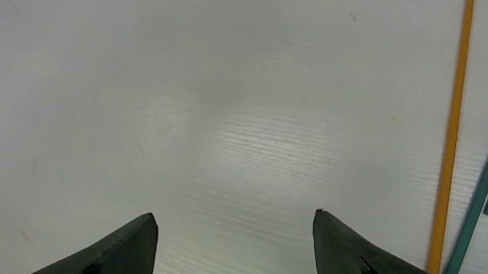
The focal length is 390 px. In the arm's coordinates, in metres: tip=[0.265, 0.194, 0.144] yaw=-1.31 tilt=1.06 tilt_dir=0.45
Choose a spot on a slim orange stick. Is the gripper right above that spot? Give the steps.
Slim orange stick: at (435, 259)
Where the gripper would land: (300, 226)
Offset right in the image: about 0.083 m
Offset up in the image: about -0.022 m
Image right, in the arm's axes = (cos(yaw), sin(yaw)) = (cos(-1.31), sin(-1.31)) = (0.258, -0.966)
Image up, in the arm's axes = (-sin(yaw), cos(yaw)) = (0.966, 0.258)
Move = offset right * image right + offset up * image up = 0.083 * (0.258, -0.966) + (-0.022) * (0.966, 0.258) = (0.000, -0.086) m
New position = tip + move = (0.265, 0.194) + (0.000, -0.086) = (0.265, 0.108) m
Length of the move = sqrt(0.000^2 + (-0.086)^2) = 0.086 m
Lined up (within 0.02 m)? 0.086 >= 0.02, so no
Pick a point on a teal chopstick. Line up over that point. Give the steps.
Teal chopstick: at (478, 198)
Where the gripper would land: (300, 226)
Offset right in the image: about 0.109 m
Offset up in the image: about 0.014 m
Image right, in the arm's axes = (cos(yaw), sin(yaw)) = (cos(-1.31), sin(-1.31)) = (0.258, -0.966)
Image up, in the arm's axes = (-sin(yaw), cos(yaw)) = (0.966, 0.258)
Move = offset right * image right + offset up * image up = 0.109 * (0.258, -0.966) + 0.014 * (0.966, 0.258) = (0.042, -0.102) m
New position = tip + move = (0.265, 0.194) + (0.042, -0.102) = (0.307, 0.092) m
Length of the move = sqrt(0.042^2 + (-0.102)^2) = 0.110 m
Lined up before the move (within 0.02 m)? 0.110 >= 0.02, so no
